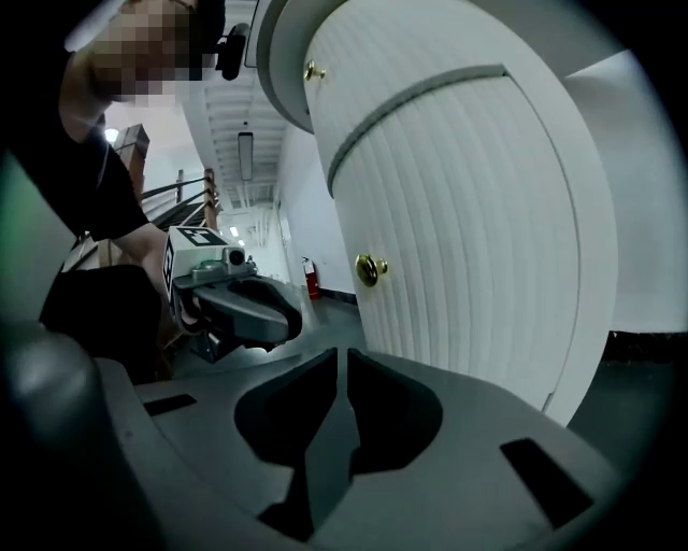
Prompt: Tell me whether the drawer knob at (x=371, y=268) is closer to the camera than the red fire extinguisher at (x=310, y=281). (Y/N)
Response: Y

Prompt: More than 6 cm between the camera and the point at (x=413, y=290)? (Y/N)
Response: Y

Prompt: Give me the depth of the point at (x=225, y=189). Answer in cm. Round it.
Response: 292 cm

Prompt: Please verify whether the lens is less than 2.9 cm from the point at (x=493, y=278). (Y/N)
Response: N

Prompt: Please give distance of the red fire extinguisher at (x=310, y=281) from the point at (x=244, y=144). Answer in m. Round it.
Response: 2.21 m

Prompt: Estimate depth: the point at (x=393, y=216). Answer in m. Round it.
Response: 0.11 m

